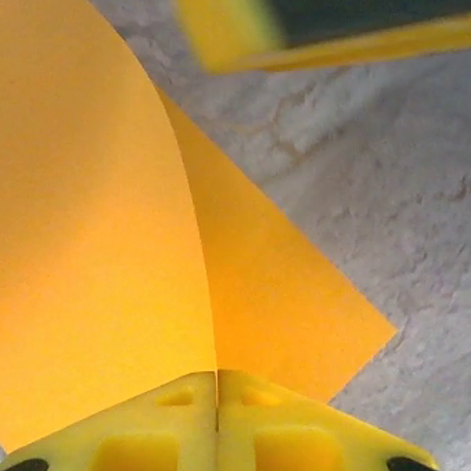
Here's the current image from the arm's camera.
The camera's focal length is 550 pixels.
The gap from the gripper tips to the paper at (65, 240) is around 3 inches.
